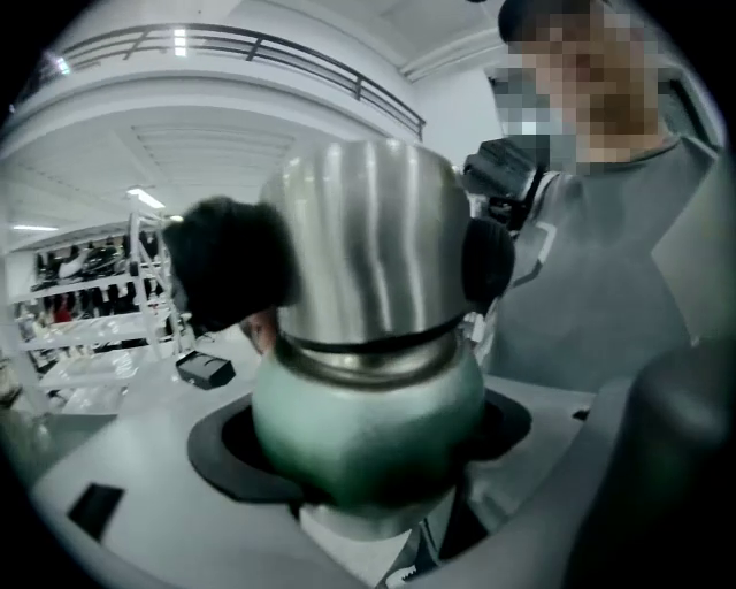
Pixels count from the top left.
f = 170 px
What depth does the camera see the lid at <368, 242> at?
Roughly 0.082 meters.
Judge whether the spot at pixel <404, 226> lies more than 0.034 meters away from the camera.
Yes.
Give me the range from the camera to the spot at pixel <403, 130>.
Maybe 1.633 meters.
For this image, determine the depth of the spot at pixel <437, 151>.
Close to 2.281 meters.
